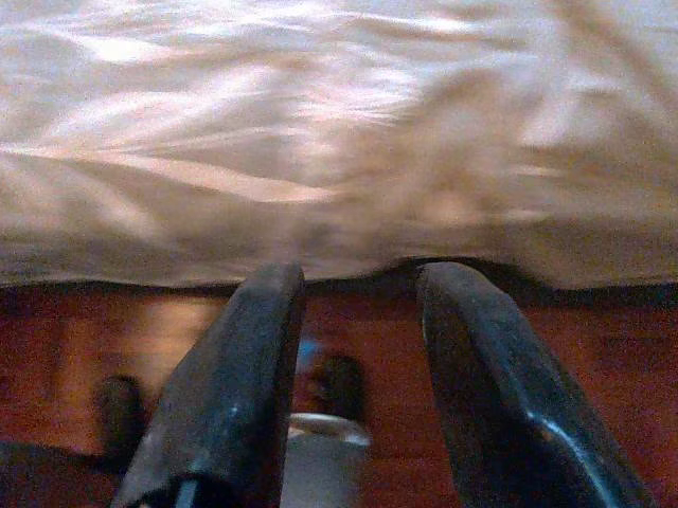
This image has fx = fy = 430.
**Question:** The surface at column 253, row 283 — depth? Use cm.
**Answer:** 8

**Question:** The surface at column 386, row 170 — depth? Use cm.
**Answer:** 27

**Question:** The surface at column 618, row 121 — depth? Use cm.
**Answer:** 26

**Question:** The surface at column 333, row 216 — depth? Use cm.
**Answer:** 29

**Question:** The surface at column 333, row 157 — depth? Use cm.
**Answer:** 27

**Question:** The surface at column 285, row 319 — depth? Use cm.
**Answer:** 7

